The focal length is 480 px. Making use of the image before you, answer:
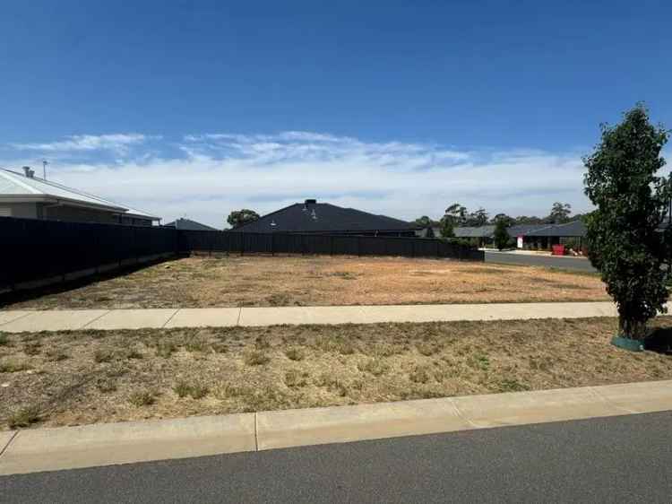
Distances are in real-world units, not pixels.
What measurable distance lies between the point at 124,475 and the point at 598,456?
3786mm

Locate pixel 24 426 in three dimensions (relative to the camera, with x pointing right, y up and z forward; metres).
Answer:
(-2.77, -1.55, 4.23)

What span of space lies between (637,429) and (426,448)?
2169 millimetres

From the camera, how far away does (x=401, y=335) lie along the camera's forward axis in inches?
311

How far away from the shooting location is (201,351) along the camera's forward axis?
22.0ft

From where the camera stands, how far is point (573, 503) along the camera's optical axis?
3.23 m

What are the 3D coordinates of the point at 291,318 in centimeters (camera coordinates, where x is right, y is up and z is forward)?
(-85, -127, 907)

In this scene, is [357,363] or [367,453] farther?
[357,363]

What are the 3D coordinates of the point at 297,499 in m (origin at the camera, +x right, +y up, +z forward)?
(-0.27, -1.69, 3.25)

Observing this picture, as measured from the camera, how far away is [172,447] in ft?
13.1

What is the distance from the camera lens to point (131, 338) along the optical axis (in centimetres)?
732

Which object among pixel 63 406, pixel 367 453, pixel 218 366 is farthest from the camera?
pixel 218 366

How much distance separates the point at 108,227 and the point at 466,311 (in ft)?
47.1

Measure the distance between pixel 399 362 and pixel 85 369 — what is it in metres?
3.94

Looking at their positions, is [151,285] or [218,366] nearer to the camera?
[218,366]

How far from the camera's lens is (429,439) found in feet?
13.9

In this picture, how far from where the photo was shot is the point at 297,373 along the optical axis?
583 cm

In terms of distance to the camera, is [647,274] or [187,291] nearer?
[647,274]

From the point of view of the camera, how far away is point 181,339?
7.31m

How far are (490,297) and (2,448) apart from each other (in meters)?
11.1

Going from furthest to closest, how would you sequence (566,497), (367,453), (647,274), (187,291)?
(187,291) → (647,274) → (367,453) → (566,497)

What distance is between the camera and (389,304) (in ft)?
36.3

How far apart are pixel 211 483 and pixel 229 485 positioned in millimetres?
141
